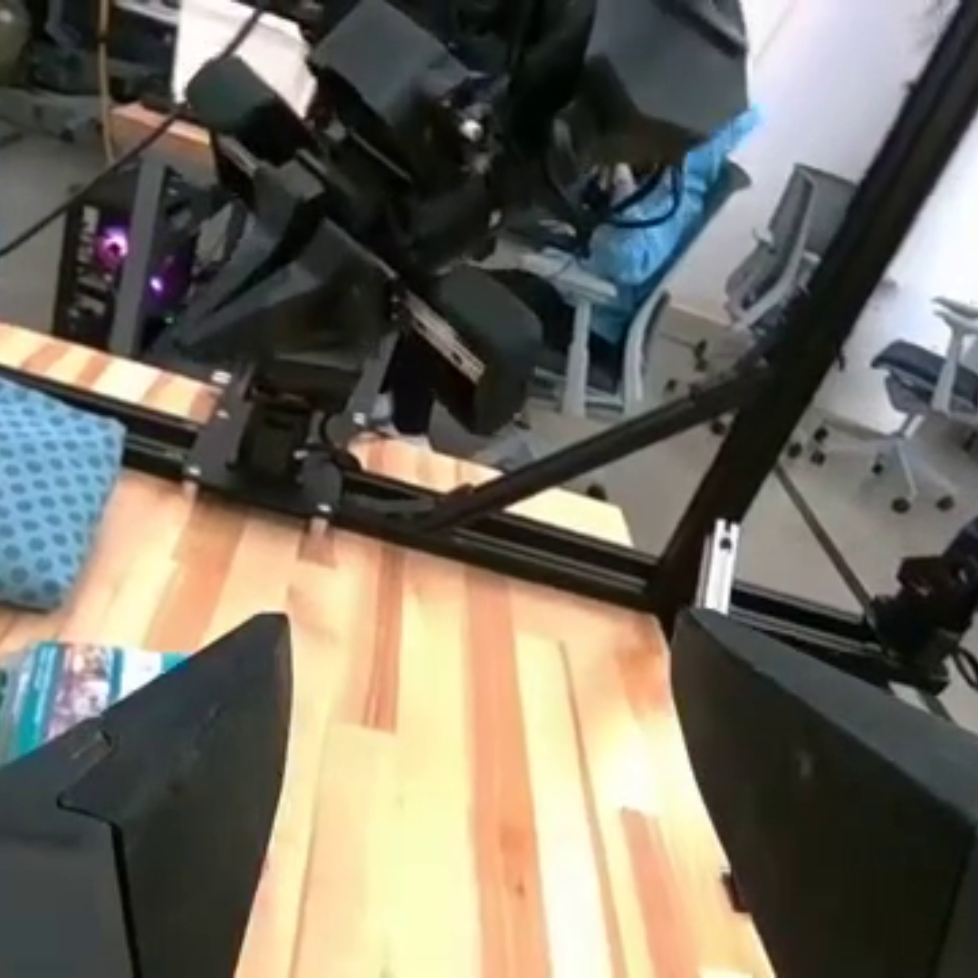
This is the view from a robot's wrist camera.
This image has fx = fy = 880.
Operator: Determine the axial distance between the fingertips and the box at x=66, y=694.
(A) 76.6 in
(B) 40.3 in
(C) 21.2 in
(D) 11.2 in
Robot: D
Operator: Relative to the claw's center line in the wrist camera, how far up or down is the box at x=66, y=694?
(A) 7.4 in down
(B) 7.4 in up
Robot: A
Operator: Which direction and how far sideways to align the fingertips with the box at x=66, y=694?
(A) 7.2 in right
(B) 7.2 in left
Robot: B
